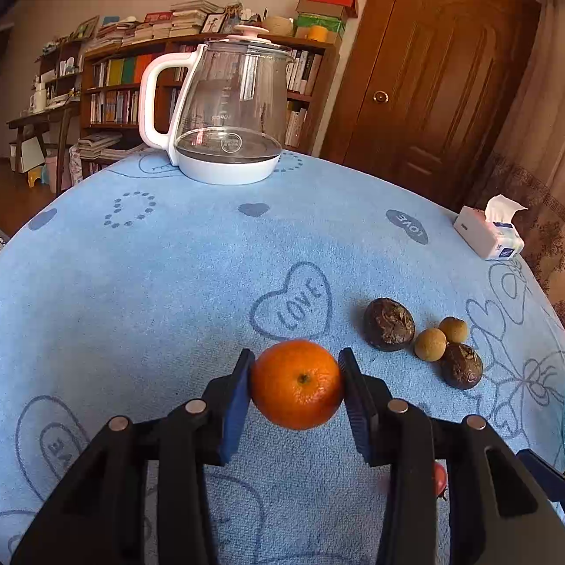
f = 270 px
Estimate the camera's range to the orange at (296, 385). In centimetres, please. I'd estimate 9.4 cm.
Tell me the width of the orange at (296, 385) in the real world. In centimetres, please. My estimate is 3.7 cm.
